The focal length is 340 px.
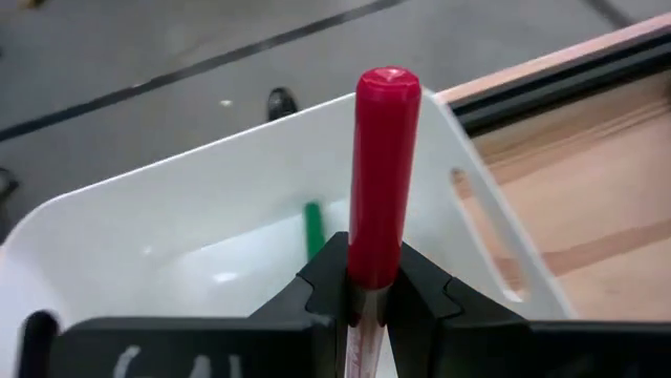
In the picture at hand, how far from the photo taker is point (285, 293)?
66 millimetres

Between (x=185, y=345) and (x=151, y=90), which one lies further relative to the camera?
(x=151, y=90)

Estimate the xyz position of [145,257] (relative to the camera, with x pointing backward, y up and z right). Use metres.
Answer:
(-0.199, -0.039, -0.113)

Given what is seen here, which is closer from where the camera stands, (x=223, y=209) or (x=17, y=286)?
(x=17, y=286)

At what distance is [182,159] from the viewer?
0.15 metres

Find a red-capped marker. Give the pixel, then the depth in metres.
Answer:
[383,172], 0.060 metres

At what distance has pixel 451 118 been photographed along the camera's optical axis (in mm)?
133

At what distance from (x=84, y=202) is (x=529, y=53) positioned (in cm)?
159.6

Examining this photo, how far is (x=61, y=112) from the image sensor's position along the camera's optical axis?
1621mm

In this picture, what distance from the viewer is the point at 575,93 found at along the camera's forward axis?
220 millimetres

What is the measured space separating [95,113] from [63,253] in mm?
1791

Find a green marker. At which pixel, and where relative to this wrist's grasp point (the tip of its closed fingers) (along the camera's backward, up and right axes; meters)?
(312, 228), offset (-0.087, -0.002, -0.024)

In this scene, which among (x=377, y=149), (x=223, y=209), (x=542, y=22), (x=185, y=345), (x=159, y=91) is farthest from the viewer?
(x=159, y=91)

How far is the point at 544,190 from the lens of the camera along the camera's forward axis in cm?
19.9

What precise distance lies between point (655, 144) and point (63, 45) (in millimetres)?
2519

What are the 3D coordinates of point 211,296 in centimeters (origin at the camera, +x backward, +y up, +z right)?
(-19.9, -6.2, -7.4)

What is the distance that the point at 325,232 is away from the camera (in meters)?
0.21

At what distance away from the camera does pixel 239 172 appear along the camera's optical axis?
164 mm

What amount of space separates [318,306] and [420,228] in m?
0.15
